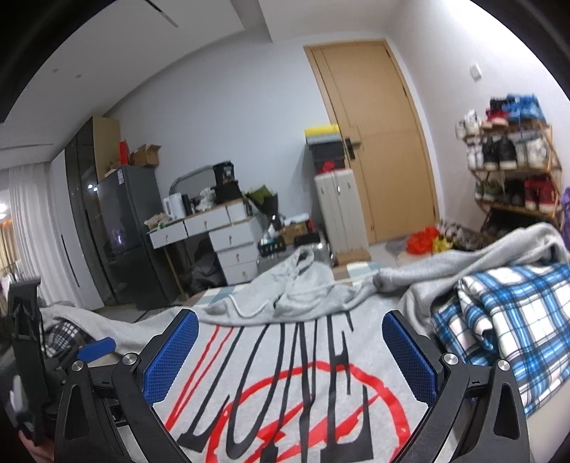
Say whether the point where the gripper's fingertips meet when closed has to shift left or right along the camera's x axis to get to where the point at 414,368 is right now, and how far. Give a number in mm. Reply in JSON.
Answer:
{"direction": "right", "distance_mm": 51}

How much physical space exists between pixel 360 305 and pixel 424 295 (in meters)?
0.148

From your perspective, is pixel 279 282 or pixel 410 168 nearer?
pixel 279 282

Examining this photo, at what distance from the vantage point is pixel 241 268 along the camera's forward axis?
160.8 cm

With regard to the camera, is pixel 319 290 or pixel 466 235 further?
pixel 466 235

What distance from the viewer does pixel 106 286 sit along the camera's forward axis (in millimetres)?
1917

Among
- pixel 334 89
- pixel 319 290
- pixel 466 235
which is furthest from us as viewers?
pixel 334 89

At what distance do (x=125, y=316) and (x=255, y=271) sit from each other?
1.498 meters

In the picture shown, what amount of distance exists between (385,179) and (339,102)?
832 mm

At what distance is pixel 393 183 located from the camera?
6.024 ft

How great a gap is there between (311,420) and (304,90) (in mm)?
2161

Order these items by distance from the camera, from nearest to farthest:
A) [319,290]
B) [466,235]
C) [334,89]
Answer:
[319,290] → [466,235] → [334,89]

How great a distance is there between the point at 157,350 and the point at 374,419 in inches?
8.57

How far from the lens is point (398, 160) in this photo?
1.770 metres

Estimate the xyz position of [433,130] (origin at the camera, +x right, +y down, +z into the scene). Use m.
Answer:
(1.333, -1.102, 1.546)

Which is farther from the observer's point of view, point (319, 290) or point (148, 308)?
point (148, 308)

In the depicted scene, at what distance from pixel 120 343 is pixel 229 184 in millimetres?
1318

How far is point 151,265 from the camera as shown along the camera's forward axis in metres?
1.643

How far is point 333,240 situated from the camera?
1.524m

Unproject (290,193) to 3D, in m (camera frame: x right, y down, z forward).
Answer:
(-0.008, -0.468, 1.891)

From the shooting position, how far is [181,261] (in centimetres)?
199.8

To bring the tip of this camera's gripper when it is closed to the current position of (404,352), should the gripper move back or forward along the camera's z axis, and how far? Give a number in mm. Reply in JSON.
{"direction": "back", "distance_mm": 46}

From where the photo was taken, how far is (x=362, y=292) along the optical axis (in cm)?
41.0

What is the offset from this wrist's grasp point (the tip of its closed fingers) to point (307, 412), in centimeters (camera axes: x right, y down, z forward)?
(1.8, 15.7, 7.6)

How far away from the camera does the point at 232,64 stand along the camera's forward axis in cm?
156.3

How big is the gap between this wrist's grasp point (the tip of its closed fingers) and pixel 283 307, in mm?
307

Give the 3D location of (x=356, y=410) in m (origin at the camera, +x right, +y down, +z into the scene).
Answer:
(0.071, 0.179, 0.187)
